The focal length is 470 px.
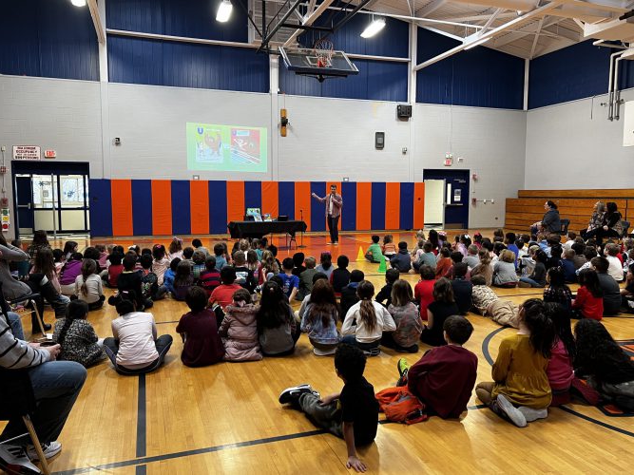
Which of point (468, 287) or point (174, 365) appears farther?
point (468, 287)

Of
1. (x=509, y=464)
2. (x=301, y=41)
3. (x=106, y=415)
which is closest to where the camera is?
(x=509, y=464)

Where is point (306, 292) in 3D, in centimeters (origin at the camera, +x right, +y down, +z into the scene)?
(-15, 80, 693)

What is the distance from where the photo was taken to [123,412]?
3.67 meters

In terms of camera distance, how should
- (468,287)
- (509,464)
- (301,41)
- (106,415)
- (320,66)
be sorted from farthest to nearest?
(301,41)
(320,66)
(468,287)
(106,415)
(509,464)

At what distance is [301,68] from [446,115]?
872 centimetres

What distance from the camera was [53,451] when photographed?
2.99 metres

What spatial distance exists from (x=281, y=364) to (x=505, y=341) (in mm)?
2195

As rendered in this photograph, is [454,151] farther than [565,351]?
Yes

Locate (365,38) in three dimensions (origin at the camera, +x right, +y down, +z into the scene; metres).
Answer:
(1.86, -7.65, 18.19)

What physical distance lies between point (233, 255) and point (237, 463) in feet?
15.6

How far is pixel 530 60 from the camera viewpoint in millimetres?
20613

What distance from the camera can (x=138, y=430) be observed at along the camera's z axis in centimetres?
339

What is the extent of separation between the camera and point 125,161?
1585 cm

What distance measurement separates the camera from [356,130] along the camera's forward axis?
1864cm

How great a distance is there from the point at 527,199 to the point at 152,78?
51.2 feet

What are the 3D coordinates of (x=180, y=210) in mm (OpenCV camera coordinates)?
(-4813, -952, 16591)

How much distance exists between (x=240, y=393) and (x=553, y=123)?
2004 cm

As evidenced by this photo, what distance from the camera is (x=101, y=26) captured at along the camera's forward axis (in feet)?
47.1

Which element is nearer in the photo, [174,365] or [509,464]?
[509,464]

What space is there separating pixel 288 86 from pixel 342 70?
13.2 ft

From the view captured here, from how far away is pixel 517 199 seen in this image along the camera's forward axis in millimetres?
20907

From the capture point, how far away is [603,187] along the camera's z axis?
17842 millimetres
